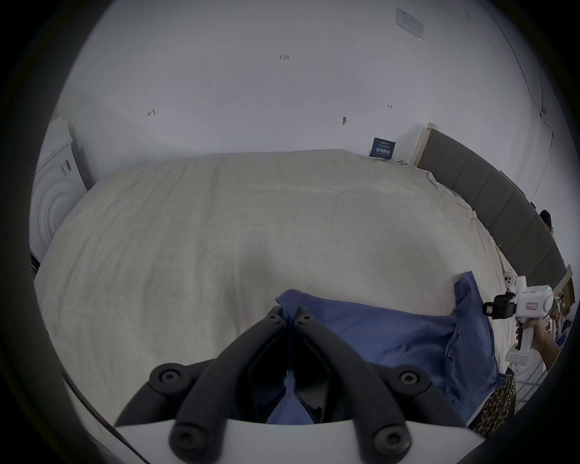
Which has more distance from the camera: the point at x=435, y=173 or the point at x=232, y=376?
The point at x=435, y=173 is the farther one.
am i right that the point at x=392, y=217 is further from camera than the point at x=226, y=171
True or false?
False
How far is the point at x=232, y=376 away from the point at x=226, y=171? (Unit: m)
~0.622 m
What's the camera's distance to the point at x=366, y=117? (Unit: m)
0.738 m, roughly.
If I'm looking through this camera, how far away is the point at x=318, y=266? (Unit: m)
0.315 m, roughly.
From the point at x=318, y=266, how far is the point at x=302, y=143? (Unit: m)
It's about 0.722 m.
